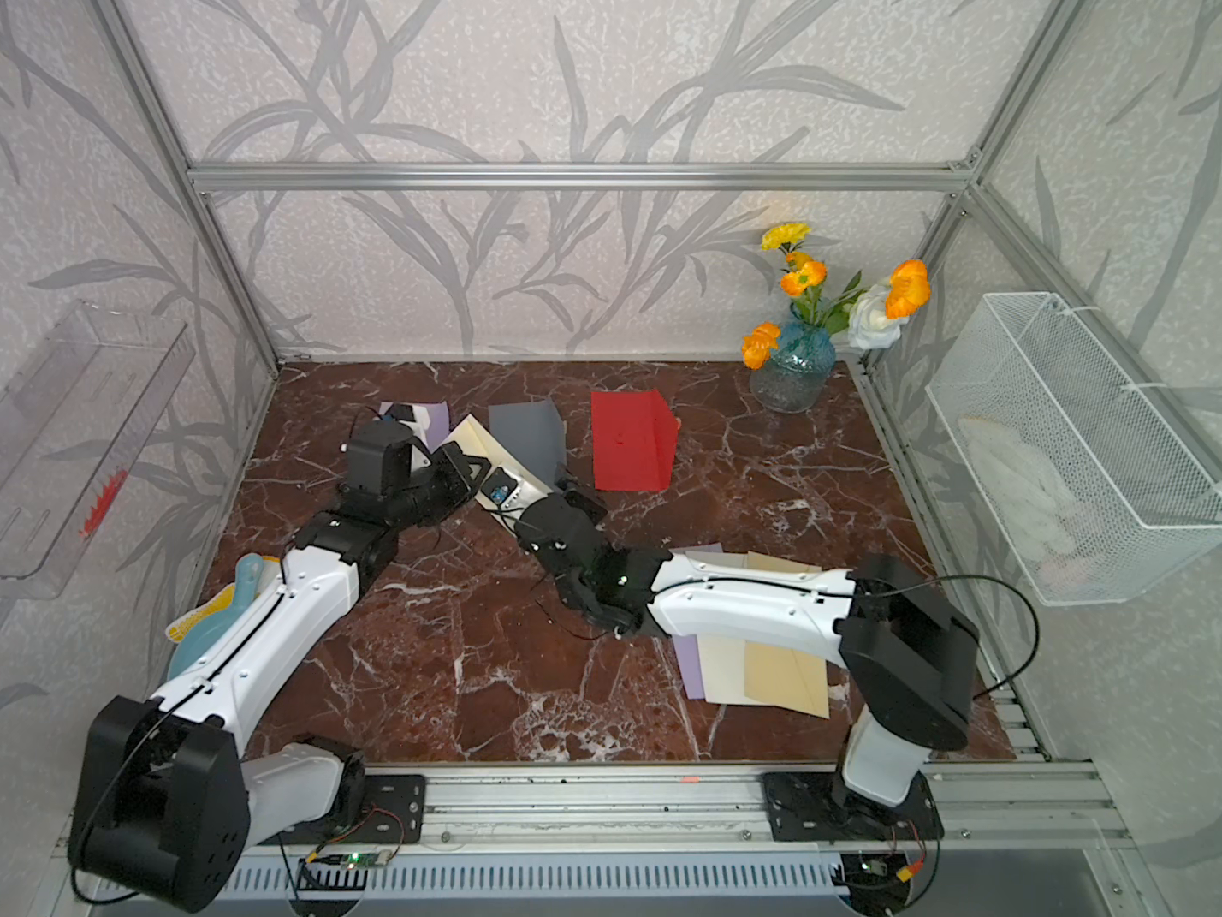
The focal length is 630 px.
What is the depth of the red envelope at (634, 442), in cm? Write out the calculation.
Physical span ≈ 14.7 cm
Opposite edges: (592, 444), (677, 440)
Apparent span = √((677 - 592)² + (444 - 440)²) = 85 px
Distance = focal length · physical span / apparent span = 630 · 14.7 / 85 = 109.0 cm
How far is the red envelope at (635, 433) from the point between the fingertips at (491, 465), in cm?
37.9
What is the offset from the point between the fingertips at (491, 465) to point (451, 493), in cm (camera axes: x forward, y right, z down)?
-9.2, -3.9, 2.5
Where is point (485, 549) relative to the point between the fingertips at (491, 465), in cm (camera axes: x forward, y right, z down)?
15.3, -2.2, 14.2
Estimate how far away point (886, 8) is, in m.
0.811
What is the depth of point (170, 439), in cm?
96.5
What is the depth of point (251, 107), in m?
0.897
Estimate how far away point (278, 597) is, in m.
0.519
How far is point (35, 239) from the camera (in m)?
0.708
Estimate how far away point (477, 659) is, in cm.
87.1
